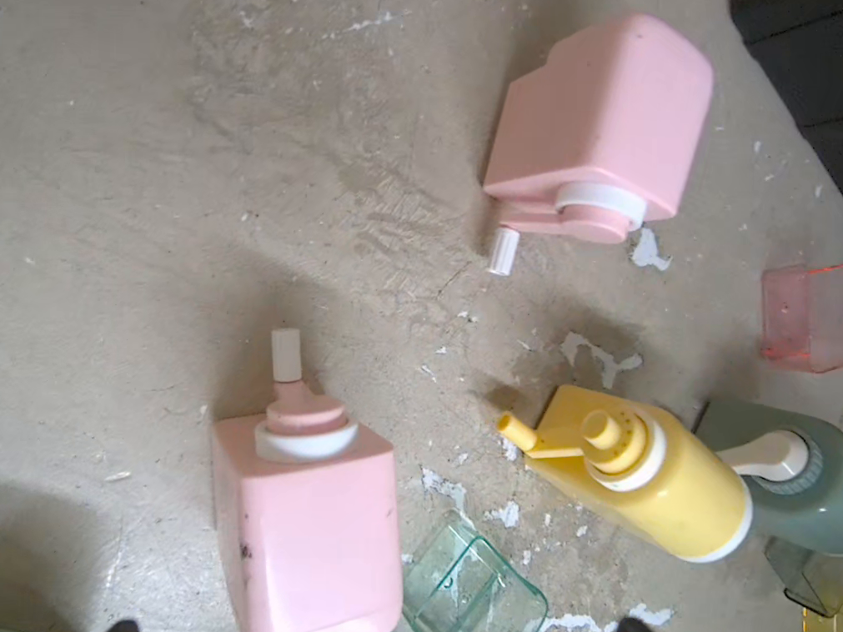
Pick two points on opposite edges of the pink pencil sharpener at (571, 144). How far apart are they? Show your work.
Real span ≈ 8.5 cm
Edge pixels: (498, 125), (688, 175)
Span in the image = sqrt((688 - 498)^2 + (175 - 125)^2) = 196 px
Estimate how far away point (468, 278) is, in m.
0.279
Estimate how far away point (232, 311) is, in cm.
23.4
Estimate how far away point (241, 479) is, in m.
0.169
